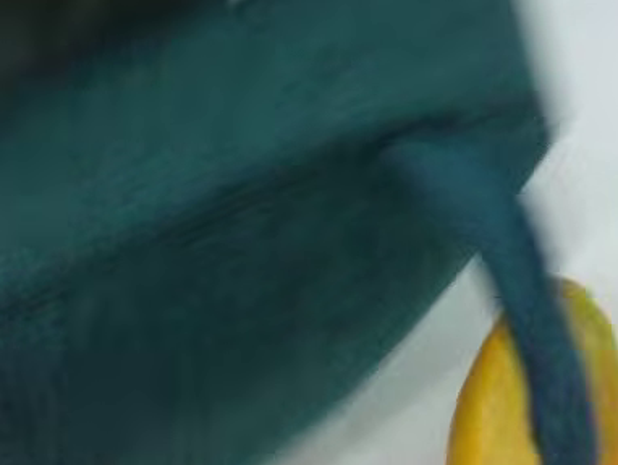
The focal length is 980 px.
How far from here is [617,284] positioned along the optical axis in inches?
13.66

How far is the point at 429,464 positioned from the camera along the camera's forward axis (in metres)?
0.313

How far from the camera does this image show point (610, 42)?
1.290ft

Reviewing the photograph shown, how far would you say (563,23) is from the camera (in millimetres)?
398

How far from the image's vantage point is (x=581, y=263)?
351mm

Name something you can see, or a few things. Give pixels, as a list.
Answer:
- handle (550, 368)

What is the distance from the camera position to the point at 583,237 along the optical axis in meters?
0.356

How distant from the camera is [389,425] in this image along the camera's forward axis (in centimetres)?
31.9

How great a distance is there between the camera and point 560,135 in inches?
14.72
